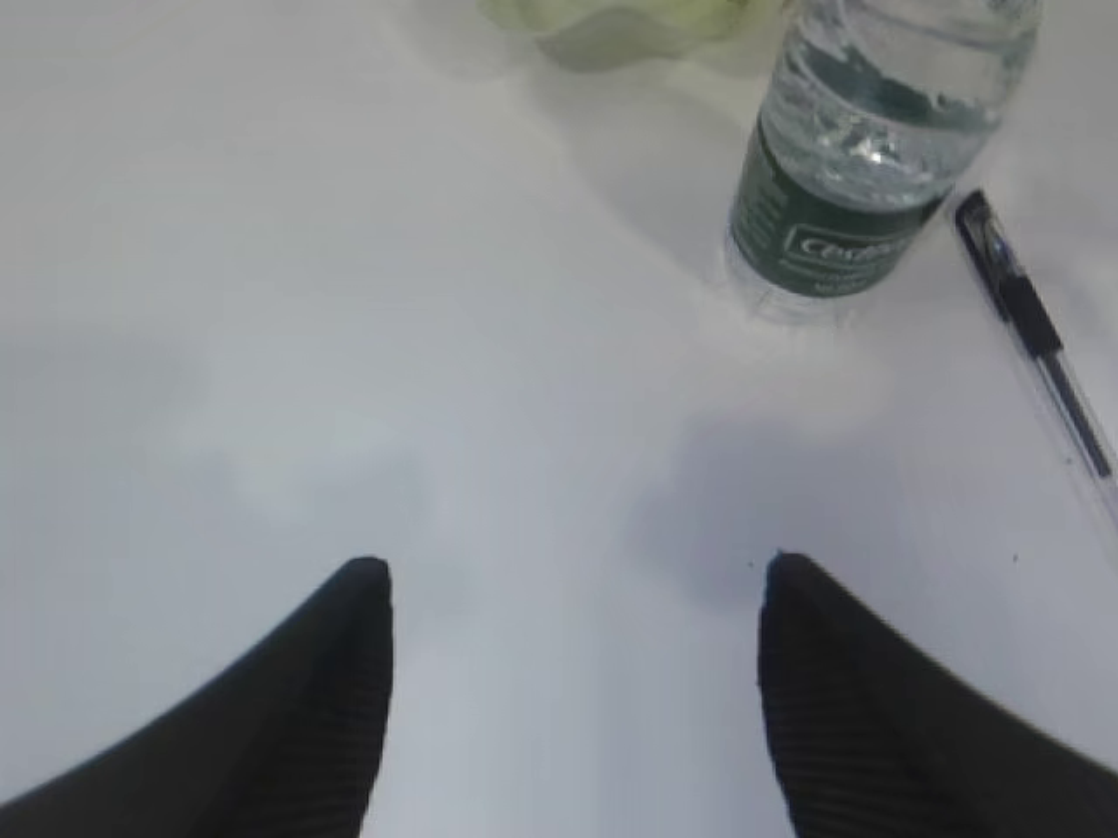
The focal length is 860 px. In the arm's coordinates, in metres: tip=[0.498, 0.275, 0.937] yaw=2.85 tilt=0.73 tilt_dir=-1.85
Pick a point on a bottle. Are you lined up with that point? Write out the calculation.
Bottle: at (876, 147)
Where the gripper would land if it went straight down: (574, 673)
Error right in the picture ≈ 0.075 m
Error up in the picture ≈ 0.121 m
Picture right, in the arm's axes = (cos(yaw), sin(yaw)) = (cos(2.85), sin(2.85)) = (-0.958, 0.287)
Picture up, in the arm's axes = (-sin(yaw), cos(yaw)) = (-0.287, -0.958)
Move = error right · picture right + error up · picture up = 0.075 · (-0.958, 0.287) + 0.121 · (-0.287, -0.958) = (-0.107, -0.094) m
New position = tip + move = (0.498, 0.275) + (-0.107, -0.094) = (0.391, 0.181) m
Distance to move = √((-0.107)² + (-0.094)²) = 0.142 m
Lined up (within 0.02 m)? 0.142 ≥ 0.02, so no
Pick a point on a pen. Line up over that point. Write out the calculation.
Pen: at (1033, 330)
Where the gripper would land if it went straight down: (574, 673)
Error right in the picture ≈ 0.161 m
Error up in the picture ≈ 0.115 m
Picture right, in the arm's axes = (cos(yaw), sin(yaw)) = (cos(2.85), sin(2.85)) = (-0.958, 0.287)
Picture up, in the arm's axes = (-sin(yaw), cos(yaw)) = (-0.287, -0.958)
Move = error right · picture right + error up · picture up = 0.161 · (-0.958, 0.287) + 0.115 · (-0.287, -0.958) = (-0.187, -0.064) m
New position = tip + move = (0.498, 0.275) + (-0.187, -0.064) = (0.311, 0.211) m
Distance to move = √((-0.187)² + (-0.064)²) = 0.198 m
Already lined up (within 0.02 m)? 0.198 ≥ 0.02, so no
